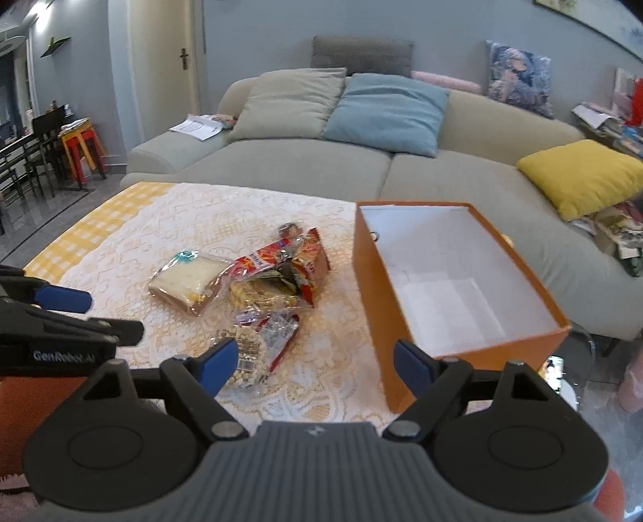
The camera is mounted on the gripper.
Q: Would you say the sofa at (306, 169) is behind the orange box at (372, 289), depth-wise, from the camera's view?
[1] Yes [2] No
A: [1]
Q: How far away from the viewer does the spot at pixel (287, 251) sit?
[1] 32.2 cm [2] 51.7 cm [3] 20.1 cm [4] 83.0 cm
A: [2]
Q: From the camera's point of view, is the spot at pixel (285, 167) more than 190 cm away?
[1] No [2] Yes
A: [1]
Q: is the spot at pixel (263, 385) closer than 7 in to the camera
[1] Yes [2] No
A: [2]
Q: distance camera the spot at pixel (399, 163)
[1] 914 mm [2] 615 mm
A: [1]
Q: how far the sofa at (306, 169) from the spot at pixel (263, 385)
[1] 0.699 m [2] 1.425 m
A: [1]
